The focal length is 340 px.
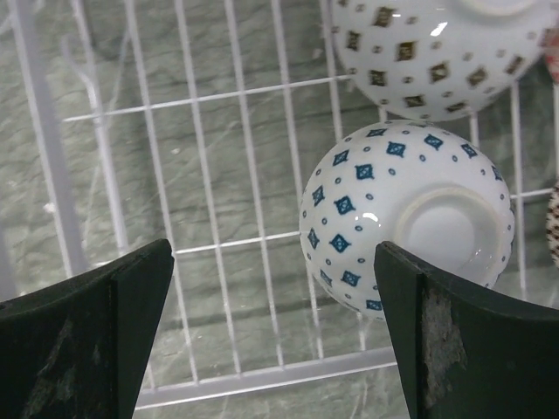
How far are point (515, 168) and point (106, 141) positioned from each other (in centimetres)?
29.3

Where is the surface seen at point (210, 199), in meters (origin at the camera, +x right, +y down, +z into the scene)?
(-0.053, -0.005, 0.243)

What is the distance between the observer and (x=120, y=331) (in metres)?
0.103

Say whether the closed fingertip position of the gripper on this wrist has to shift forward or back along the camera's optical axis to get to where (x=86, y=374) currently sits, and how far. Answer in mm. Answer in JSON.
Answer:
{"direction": "back", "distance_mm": 64}

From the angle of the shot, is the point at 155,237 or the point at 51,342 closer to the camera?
the point at 51,342

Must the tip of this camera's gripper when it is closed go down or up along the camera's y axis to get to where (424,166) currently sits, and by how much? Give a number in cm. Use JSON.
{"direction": "up", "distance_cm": 3.4}

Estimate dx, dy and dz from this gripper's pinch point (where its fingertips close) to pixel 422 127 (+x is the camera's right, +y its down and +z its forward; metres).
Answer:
(0.068, -0.055, 0.013)

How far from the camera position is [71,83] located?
0.754ft

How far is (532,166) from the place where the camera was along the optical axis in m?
0.250

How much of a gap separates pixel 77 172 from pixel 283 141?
0.145 metres

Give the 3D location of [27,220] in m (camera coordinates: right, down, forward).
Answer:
(-0.183, 0.009, 0.240)

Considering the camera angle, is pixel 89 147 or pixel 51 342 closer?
pixel 51 342

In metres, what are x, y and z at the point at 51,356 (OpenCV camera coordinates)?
(-0.050, 0.032, 0.073)

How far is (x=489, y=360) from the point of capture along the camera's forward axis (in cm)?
6.7

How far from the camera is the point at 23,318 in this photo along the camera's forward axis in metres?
0.068

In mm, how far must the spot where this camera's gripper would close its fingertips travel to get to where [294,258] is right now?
105

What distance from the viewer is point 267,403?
0.265 metres

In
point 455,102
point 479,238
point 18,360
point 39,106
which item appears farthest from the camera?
point 39,106

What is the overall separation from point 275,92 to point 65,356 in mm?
199

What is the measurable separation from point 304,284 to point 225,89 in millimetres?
149

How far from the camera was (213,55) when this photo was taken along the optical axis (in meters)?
0.231

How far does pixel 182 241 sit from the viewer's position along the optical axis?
246 millimetres

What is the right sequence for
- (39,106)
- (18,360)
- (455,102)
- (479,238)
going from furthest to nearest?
(39,106)
(455,102)
(479,238)
(18,360)

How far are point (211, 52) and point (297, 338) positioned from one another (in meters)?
0.214

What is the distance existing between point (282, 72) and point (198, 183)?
0.096 meters

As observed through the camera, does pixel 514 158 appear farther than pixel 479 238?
Yes

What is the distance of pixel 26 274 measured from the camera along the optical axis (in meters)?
0.245
